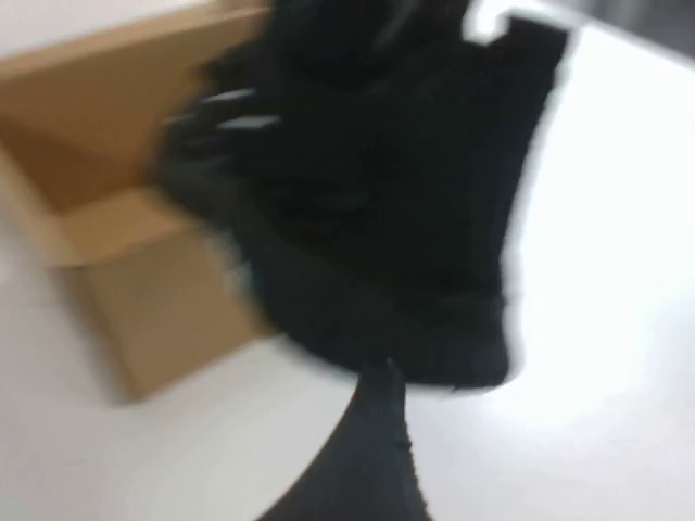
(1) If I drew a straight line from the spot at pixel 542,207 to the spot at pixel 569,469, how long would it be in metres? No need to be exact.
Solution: approx. 0.25 m
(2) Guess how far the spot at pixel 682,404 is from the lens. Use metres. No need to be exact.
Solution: approx. 0.44 m
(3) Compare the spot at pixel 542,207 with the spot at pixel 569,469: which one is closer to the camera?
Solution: the spot at pixel 569,469
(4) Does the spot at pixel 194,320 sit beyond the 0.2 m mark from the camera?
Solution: yes
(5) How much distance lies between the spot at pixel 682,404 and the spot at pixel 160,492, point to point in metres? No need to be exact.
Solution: approx. 0.34 m
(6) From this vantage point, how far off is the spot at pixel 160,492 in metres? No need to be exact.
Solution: approx. 0.39 m
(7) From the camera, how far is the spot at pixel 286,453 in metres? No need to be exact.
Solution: approx. 0.40 m
